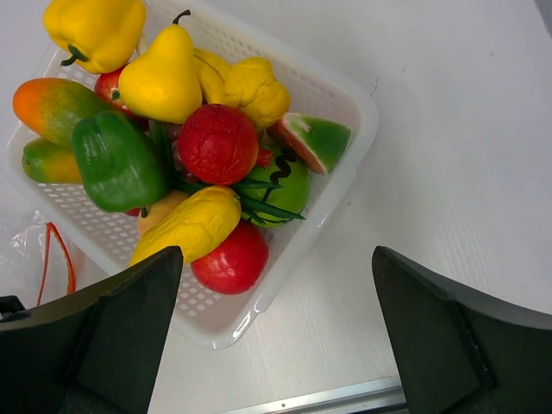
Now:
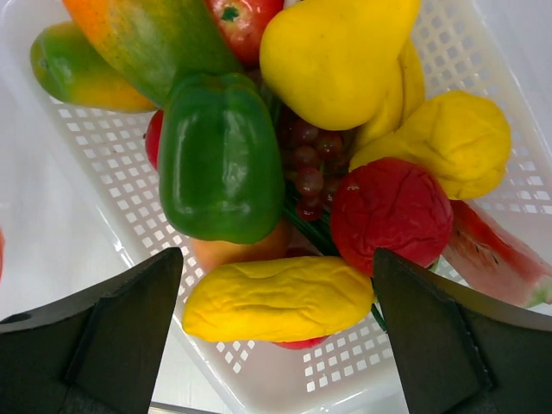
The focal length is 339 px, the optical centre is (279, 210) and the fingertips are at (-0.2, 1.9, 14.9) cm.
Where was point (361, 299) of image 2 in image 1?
[219, 198]
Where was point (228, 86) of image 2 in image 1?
[97, 114]
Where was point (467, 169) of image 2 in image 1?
[243, 92]
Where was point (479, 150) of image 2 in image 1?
[246, 79]
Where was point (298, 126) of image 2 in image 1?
[170, 132]
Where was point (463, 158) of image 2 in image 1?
[239, 87]
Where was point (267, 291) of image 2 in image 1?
[165, 224]
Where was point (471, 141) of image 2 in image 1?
[241, 77]
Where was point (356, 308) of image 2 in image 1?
[215, 203]
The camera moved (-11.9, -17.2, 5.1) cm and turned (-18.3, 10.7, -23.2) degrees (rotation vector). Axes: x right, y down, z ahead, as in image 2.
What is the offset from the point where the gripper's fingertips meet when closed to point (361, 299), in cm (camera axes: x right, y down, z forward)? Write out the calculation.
Match in image 1: (219, 198)
Lens distortion: small
Corrected for the turn = (219, 198) rotated by (18.3, -10.7, 23.2) degrees = (179, 43)
Parallax in y = 43 − 299 = -256 px
Pixels from centre = 43 − 210 = -167 px
Depth = (focal length × move down − pixels from centre × move ahead) ÷ parallax = (339 × (-17.2) − (-167) × 5.1) ÷ (-256) = (-5830.8 − (-851.7)) ÷ (-256) = -4979.1 ÷ (-256) = 19.4 cm
Right of the camera = (x − centre x) × depth ÷ focal length = (361 − 279) × 19.4 ÷ 339 = 4.7 cm
Down from the camera = (y − centre y) × depth ÷ focal length = (299 − 210) × 19.4 ÷ 339 = 5.1 cm
Offset = (right, down, depth) − fingertips = (4.7, 5.1, 19.4) − (-0.2, 1.9, 14.9) = (4.9, 3.2, 4.5) cm
If I closed now, would that point be between the fingertips? no
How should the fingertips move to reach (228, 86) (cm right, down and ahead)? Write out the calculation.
Match in image 1: (97, 114)
Lens distortion: small
Corrected for the turn = (97, 114) rotated by (18.3, -10.7, 23.2) degrees = (55, -152)
Parallax in y = -152 − 86 = -238 px
Pixels from centre = -152 − 210 = -362 px
Depth = (focal length × move down − pixels from centre × move ahead) ÷ parallax = (339 × (-17.2) − (-362) × 5.1) ÷ (-238) = (-5830.8 − (-1846.2)) ÷ (-238) = -3984.6 ÷ (-238) = 16.7 cm
Right of the camera = (x − centre x) × depth ÷ focal length = (228 − 279) × 16.7 ÷ 339 = -2.5 cm
Down from the camera = (y − centre y) × depth ÷ focal length = (86 − 210) × 16.7 ÷ 339 = -6.1 cm
Offset = (right, down, depth) − fingertips = (-2.5, -6.1, 16.7) − (-0.2, 1.9, 14.9) = (-2.3, -8.0, 1.8) cm
If I closed now, would that point be between the fingertips? no
